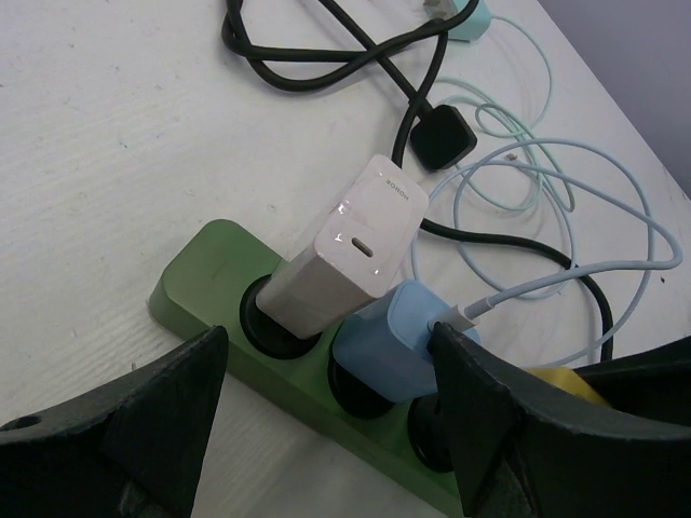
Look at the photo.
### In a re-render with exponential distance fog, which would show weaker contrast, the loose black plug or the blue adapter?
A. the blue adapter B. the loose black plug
B. the loose black plug

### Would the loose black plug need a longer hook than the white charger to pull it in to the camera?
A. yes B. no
A. yes

